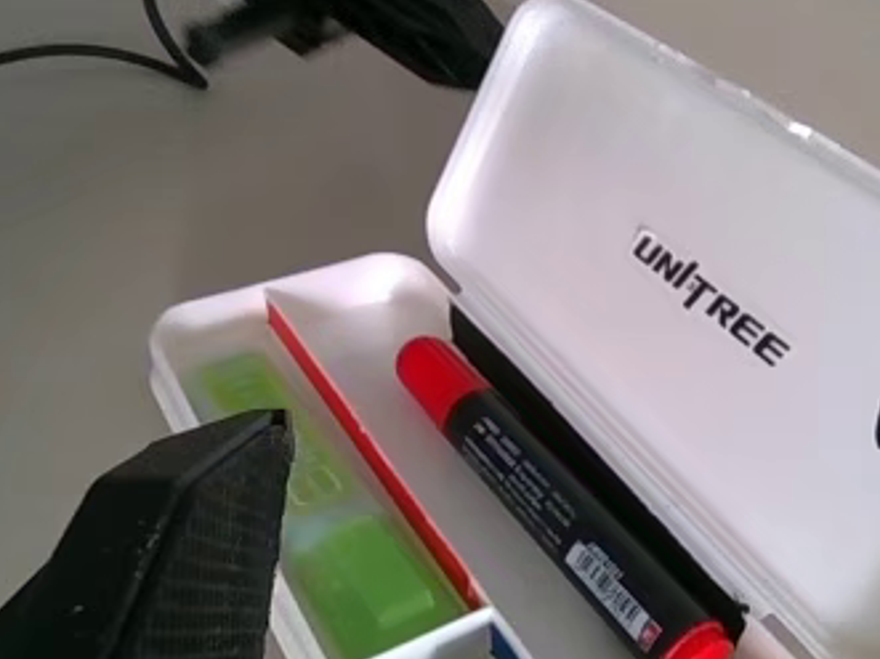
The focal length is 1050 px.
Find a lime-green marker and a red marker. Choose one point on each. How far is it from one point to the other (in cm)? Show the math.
Lime-green marker: pixel (370, 591), depth ≈ 25.0 cm
Red marker: pixel (665, 631), depth ≈ 23.4 cm
Gap in the image plane ≈ 6.8 cm
Depth gap = 25.0 − 23.4 = 1.6 cm
Total distance = √(gap in the image plane² + depth gap²) = √(6.8² + 1.6²) = 7.0 cm
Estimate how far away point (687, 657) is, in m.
0.231
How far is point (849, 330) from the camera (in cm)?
22.8
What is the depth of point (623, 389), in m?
0.266
